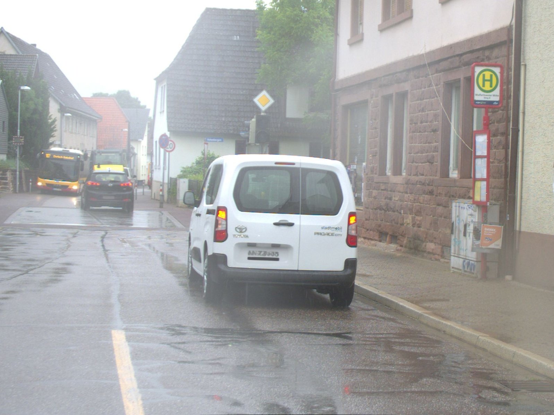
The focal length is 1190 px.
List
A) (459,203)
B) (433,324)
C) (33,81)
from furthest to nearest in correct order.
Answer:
1. (33,81)
2. (459,203)
3. (433,324)

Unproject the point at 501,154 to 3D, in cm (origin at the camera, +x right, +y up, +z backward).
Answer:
(338, 79, -1779)

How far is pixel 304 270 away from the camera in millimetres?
13585

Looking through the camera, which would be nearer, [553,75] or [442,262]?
[553,75]

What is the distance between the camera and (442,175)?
68.1ft

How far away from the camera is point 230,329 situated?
1349 centimetres

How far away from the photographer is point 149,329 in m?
11.6

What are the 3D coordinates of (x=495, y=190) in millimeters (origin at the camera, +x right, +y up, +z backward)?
(3088, 247, -16718)

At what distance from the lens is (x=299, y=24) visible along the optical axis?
50991 millimetres

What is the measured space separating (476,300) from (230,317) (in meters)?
3.25

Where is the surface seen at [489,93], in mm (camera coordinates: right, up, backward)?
(3004, 1604, -16773)

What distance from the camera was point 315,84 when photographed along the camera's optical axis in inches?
2201

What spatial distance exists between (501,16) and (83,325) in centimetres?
910

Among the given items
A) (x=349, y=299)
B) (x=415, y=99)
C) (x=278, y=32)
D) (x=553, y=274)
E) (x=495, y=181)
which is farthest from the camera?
(x=278, y=32)

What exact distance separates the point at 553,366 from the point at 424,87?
12.9 m

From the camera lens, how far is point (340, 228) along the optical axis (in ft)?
44.8

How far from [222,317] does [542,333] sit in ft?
11.6

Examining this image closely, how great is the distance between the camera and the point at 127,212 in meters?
41.0

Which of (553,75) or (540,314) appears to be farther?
(553,75)

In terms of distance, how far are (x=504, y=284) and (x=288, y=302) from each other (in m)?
4.05

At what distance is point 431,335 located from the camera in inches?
506

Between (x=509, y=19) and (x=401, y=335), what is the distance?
24.0ft

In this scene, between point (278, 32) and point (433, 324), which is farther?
point (278, 32)
